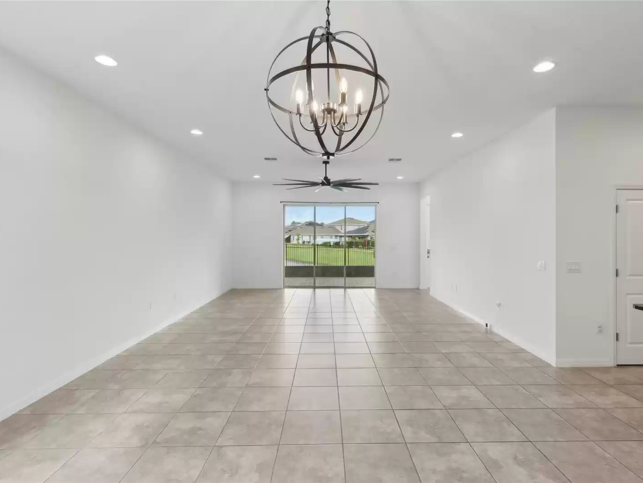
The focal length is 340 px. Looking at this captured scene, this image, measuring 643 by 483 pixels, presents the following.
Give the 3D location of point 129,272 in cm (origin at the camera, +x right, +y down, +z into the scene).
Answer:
(-246, 39, 442)

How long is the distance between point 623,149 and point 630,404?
268cm

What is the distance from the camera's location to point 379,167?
278 inches

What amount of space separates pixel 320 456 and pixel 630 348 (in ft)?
12.5

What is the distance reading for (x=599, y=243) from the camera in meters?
3.68

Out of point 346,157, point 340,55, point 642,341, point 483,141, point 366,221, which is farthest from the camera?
point 366,221

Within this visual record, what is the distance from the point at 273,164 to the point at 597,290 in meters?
5.60

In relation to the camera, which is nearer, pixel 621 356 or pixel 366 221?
pixel 621 356

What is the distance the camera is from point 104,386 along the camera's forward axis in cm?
333

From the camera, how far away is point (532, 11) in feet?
6.96

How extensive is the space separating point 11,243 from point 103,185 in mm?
1305

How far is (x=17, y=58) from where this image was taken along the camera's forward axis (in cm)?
285

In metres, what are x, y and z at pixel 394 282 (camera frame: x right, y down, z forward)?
(2.05, 1.15, 9.29)

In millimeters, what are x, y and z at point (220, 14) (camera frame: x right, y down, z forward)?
(-664, -1494, 2244)

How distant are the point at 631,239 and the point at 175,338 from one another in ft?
19.3

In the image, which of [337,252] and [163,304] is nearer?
[163,304]

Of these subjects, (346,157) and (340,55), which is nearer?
(340,55)

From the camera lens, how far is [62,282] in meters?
3.34

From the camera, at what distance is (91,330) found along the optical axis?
373 cm

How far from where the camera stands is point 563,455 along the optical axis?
7.18 ft

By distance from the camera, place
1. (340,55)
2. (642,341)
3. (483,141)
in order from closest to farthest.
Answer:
(340,55) < (642,341) < (483,141)

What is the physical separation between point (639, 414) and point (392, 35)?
3599 millimetres

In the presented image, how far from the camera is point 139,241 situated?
15.3ft
